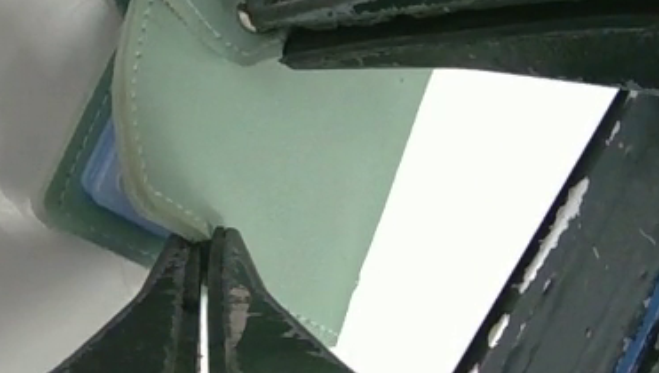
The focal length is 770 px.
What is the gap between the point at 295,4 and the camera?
128mm

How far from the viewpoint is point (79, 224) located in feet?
0.453

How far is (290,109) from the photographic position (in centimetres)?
15.6

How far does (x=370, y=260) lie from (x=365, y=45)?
79 millimetres

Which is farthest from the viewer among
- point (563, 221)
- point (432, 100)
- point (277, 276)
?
point (563, 221)

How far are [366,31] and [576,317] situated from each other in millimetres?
160

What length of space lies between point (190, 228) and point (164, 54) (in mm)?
32

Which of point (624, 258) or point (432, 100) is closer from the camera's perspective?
point (432, 100)

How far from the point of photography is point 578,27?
0.337 ft

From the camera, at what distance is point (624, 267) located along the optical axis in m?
0.273

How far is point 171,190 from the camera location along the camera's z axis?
13.7 cm

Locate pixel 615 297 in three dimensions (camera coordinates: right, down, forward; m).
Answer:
(0.092, 0.036, 0.269)

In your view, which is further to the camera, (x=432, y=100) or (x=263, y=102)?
(x=432, y=100)

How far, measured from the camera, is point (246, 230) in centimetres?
15.0

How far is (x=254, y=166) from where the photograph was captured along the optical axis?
0.494 feet

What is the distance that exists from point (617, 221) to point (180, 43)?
0.598 feet

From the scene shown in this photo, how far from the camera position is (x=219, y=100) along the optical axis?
144 millimetres

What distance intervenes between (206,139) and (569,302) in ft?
0.501

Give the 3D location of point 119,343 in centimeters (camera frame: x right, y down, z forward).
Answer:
(-2.5, 1.8, 8.8)

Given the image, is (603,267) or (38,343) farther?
(603,267)

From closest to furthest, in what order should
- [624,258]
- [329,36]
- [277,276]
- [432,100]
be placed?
[329,36]
[277,276]
[432,100]
[624,258]

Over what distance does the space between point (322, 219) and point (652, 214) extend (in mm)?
164

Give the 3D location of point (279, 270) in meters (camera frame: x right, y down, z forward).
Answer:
(-0.011, 0.017, 0.157)
